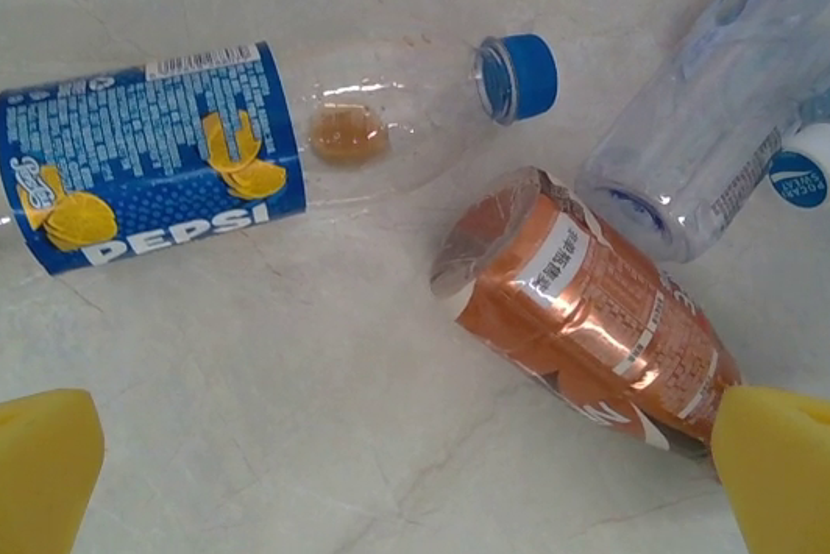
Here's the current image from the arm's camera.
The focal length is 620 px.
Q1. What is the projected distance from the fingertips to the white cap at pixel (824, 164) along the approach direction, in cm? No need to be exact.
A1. 14 cm

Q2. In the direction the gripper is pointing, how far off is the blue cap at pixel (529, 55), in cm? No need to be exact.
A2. 14 cm

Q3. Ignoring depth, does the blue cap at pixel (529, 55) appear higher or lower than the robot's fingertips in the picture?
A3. higher

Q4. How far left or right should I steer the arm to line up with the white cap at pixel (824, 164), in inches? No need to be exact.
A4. 6 in to the right

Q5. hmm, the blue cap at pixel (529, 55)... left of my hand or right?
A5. right

